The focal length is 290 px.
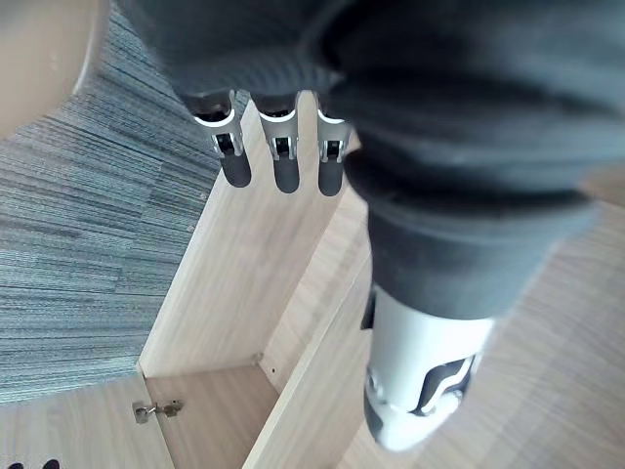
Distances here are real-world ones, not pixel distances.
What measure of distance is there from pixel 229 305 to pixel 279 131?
708mm

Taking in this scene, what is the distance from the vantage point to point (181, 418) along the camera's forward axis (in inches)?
26.42

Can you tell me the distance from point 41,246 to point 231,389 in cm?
54.4

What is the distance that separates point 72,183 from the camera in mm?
523

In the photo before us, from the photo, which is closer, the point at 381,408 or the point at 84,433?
the point at 381,408

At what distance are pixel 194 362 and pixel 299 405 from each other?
0.466 metres

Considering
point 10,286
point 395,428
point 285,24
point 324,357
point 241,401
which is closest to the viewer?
point 285,24

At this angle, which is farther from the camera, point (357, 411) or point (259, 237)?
point (259, 237)

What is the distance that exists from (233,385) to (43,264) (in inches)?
20.65

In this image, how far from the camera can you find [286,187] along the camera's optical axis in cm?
21.0

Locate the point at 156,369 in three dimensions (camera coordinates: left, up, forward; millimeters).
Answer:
(412, -312, 742)

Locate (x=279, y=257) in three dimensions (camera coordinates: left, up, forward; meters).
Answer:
(0.118, -0.036, 0.828)

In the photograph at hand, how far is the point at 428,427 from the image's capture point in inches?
2.78

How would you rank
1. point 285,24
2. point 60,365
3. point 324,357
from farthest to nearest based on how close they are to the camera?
1. point 60,365
2. point 324,357
3. point 285,24

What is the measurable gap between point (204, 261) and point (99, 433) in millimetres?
387

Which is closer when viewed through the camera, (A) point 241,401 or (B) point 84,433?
(B) point 84,433

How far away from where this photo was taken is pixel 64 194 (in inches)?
20.66

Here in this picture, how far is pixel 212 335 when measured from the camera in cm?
80.3

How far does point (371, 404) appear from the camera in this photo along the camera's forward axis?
74 millimetres

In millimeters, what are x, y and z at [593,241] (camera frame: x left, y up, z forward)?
(-464, 5, 508)

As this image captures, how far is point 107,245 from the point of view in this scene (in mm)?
603

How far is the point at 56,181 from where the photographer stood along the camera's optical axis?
508 millimetres

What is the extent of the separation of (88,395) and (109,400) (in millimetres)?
45
